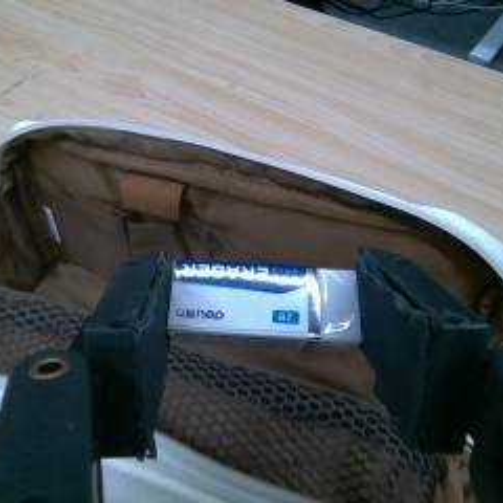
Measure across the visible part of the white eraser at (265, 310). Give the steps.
Real span ≈ 1.6 cm
Edges: (264, 338), (269, 264)
Apparent span = sqrt((269 - 264)^2 + (338 - 264)^2) = 74 px
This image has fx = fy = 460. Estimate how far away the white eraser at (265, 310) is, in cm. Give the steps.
Distance from the camera = focal length * real span / apparent span = 460 * 1.6 / 74 = 9.9 cm
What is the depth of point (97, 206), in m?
0.197
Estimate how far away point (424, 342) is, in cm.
7.1
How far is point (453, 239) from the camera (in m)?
0.148
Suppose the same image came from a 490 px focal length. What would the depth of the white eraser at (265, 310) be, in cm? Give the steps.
Distance from the camera = focal length * real span / apparent span = 490 * 1.6 / 74 = 10.6 cm
